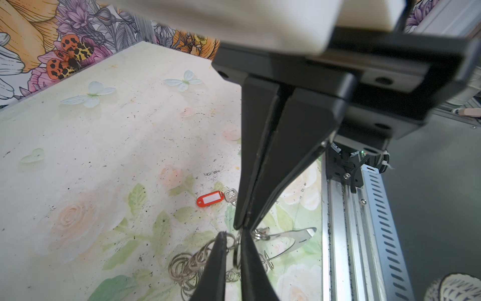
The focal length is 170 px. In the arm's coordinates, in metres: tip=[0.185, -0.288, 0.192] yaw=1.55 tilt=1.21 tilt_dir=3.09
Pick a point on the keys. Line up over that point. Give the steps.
Keys: pixel (230, 195)
Going straight down, the gripper lands at: (222, 283)
Offset right in the image ~ 0.011 m
Offset up in the image ~ 0.119 m
Image right, in the arm's axes = (cos(yaw), sin(yaw)) = (cos(1.55), sin(1.55)) = (0.021, 1.000)
Image up, in the arm's axes = (-sin(yaw), cos(yaw)) = (-1.000, 0.021)
Move = offset right * image right + offset up * image up = 0.011 * (0.021, 1.000) + 0.119 * (-1.000, 0.021) = (-0.119, 0.013) m
New position = tip + move = (0.185, -0.288) + (-0.119, 0.013) = (0.066, -0.275) m
Distance to move = sqrt((-0.119)**2 + 0.013**2) = 0.120 m
Lined up already (within 0.02 m)? 0.120 >= 0.02, so no
